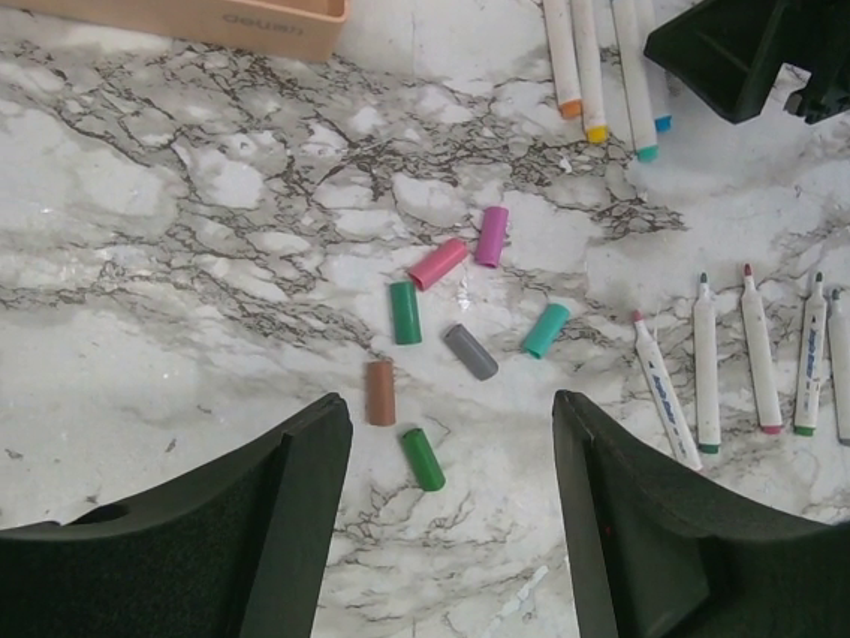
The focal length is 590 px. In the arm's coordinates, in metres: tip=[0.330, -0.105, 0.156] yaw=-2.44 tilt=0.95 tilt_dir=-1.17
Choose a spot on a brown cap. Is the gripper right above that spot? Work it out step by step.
Brown cap: pixel (380, 399)
Where the gripper would land: (346, 376)
Offset right in the image: about 0.015 m
Offset up in the image: about -0.011 m
Image right, in the arm's axes = (cos(yaw), sin(yaw)) = (cos(-2.44), sin(-2.44)) = (-0.764, -0.645)
Image up, in the arm's axes = (-sin(yaw), cos(yaw)) = (0.645, -0.764)
Move = offset right * image right + offset up * image up = 0.015 * (-0.764, -0.645) + (-0.011) * (0.645, -0.764) = (-0.019, -0.001) m
Goal = tip + move = (0.330, -0.105) + (-0.019, -0.001) = (0.311, -0.106) m
Distance to move = sqrt((-0.019)^2 + (-0.001)^2) = 0.019 m
Lined up (within 0.02 m)? 0.019 < 0.02, so yes
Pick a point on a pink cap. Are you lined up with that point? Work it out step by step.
Pink cap: pixel (440, 262)
Where the gripper would land: (346, 376)
Offset right in the image: about 0.044 m
Offset up in the image: about 0.056 m
Image right, in the arm's axes = (cos(yaw), sin(yaw)) = (cos(-2.44), sin(-2.44)) = (-0.764, -0.645)
Image up, in the arm's axes = (-sin(yaw), cos(yaw)) = (0.645, -0.764)
Move = offset right * image right + offset up * image up = 0.044 * (-0.764, -0.645) + 0.056 * (0.645, -0.764) = (0.003, -0.071) m
Goal = tip + move = (0.330, -0.105) + (0.003, -0.071) = (0.333, -0.176) m
Distance to move = sqrt(0.003^2 + (-0.071)^2) = 0.071 m
Lined up (within 0.02 m)? 0.071 >= 0.02, so no
